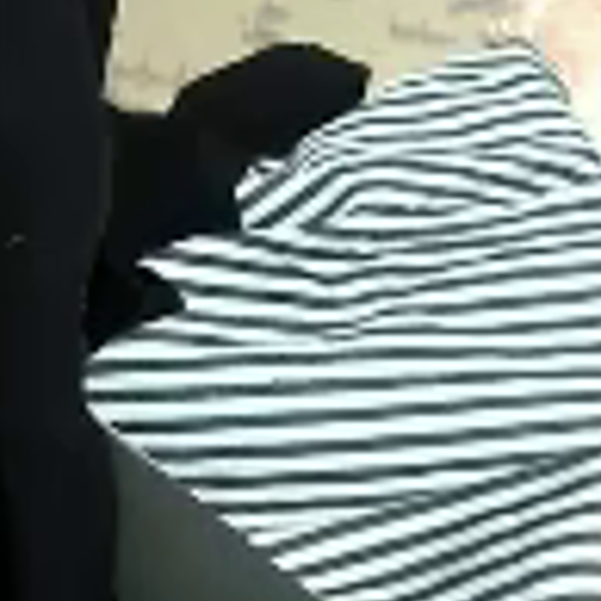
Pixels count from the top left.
### i need the depth for pixel [573, 40]
Report lengths in mm.
618 mm.

### please estimate depth for pixel [597, 250]
Report lengths in mm.
464 mm.

### What depth would a depth sensor at the camera report for pixel [288, 244], in mm?
427 mm.

### I need to know if pixel [201, 201] is closer than 600 mm to the camera.
Yes.

### Roughly how far is pixel [579, 368] from pixel [207, 58] in the actual scene, in mm?
216 mm.

### Let me know the depth of pixel [207, 58]. Report lengths in mm.
580 mm.

### How much distance separates the camera from pixel [579, 368], in mm?
446 mm.

